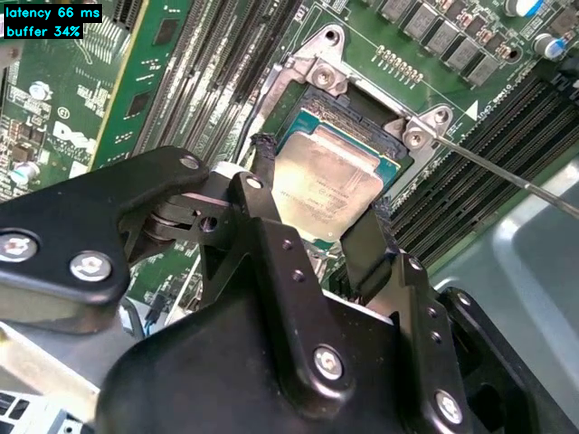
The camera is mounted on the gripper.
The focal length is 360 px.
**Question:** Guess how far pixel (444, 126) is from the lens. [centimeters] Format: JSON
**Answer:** {"value_cm": 15.0}

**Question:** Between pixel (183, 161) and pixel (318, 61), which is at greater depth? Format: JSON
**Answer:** {"value": "pixel (318, 61)"}

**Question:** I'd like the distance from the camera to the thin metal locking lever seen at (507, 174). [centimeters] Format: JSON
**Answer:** {"value_cm": 11.1}

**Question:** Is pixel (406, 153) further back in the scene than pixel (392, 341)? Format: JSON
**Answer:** {"value": true}

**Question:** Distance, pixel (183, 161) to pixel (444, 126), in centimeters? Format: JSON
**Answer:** {"value_cm": 10.9}

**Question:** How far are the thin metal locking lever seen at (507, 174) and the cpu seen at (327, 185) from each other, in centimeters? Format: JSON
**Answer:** {"value_cm": 6.1}

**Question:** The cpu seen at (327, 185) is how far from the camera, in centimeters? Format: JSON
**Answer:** {"value_cm": 14.2}

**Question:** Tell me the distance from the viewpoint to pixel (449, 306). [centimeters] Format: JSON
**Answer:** {"value_cm": 11.1}

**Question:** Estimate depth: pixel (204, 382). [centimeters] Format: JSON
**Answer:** {"value_cm": 5.6}

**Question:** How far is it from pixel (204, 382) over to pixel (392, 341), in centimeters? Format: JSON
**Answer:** {"value_cm": 4.9}

